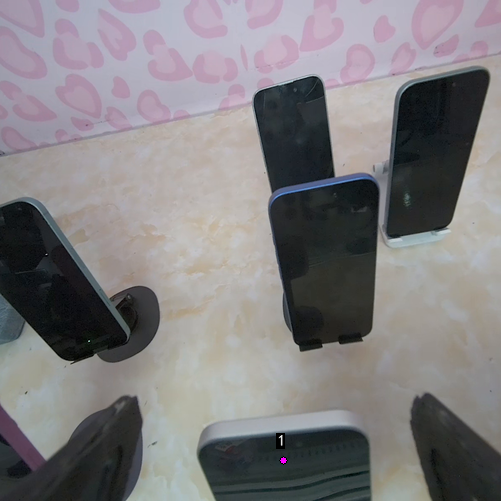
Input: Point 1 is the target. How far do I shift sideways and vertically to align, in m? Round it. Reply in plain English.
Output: The offset is 0.00m to the right and 0.03m down.
